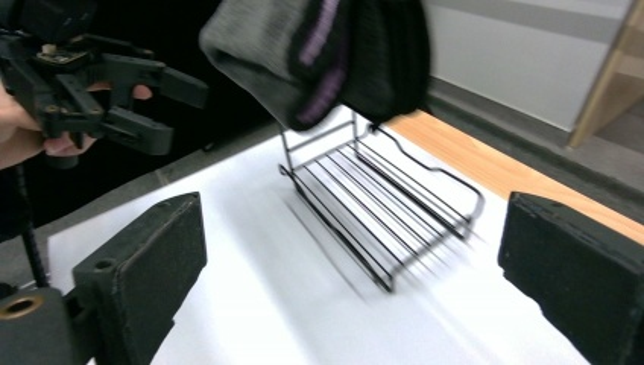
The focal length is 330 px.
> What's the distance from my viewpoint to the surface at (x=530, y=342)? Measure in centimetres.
I'd say 28.1 centimetres.
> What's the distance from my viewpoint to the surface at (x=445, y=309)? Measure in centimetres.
I'd say 31.1 centimetres.
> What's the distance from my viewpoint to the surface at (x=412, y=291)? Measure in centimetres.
I'd say 32.9 centimetres.
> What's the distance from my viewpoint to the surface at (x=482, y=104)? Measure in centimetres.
I'd say 155.9 centimetres.
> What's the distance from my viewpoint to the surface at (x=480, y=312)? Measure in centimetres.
I'd say 30.5 centimetres.
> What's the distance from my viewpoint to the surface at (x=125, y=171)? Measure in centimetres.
I'd say 137.8 centimetres.
